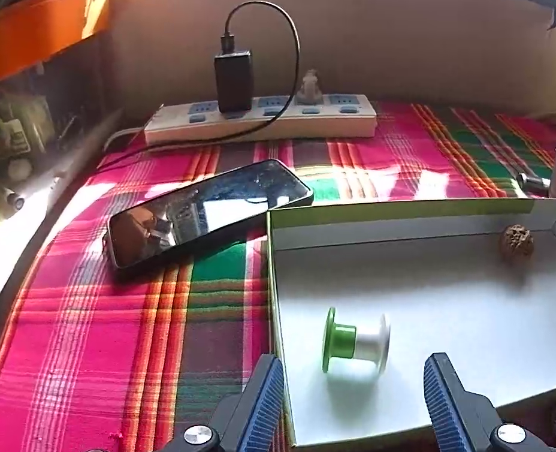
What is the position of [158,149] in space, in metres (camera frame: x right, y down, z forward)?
(-0.135, -0.086, 0.392)

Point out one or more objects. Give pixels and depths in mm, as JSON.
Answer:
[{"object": "walnut", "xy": [517, 240], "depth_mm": 215}, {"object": "spool", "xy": [355, 341], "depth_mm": 166}]

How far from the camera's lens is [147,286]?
0.236 meters

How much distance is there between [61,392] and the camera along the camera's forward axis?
17.7 cm

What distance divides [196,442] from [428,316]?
168 mm

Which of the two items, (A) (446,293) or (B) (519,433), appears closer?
(B) (519,433)

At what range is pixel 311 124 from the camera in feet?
1.246

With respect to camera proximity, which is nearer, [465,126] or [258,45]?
[465,126]

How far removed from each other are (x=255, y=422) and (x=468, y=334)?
0.520 ft

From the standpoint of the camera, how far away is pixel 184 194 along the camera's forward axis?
0.298 metres

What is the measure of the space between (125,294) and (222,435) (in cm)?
18.1

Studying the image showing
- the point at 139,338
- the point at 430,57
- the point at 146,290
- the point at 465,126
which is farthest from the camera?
the point at 430,57

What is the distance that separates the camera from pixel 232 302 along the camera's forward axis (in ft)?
0.727

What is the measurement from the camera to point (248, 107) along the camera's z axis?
0.396 meters

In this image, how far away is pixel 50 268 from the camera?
0.845ft

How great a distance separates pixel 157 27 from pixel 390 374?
20.95 inches

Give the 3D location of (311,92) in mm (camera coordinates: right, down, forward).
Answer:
(32, -151, 397)

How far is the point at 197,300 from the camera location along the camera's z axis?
0.225 metres
